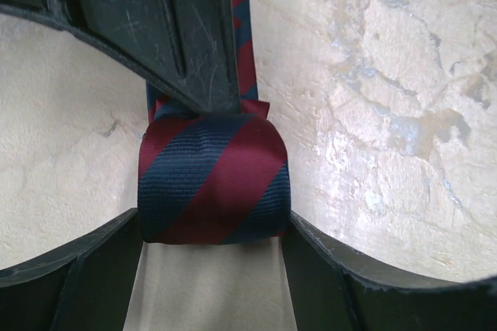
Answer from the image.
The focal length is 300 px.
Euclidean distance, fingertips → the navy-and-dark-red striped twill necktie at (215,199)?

Right now, the navy-and-dark-red striped twill necktie at (215,199) is 3.5 cm from the gripper tips.

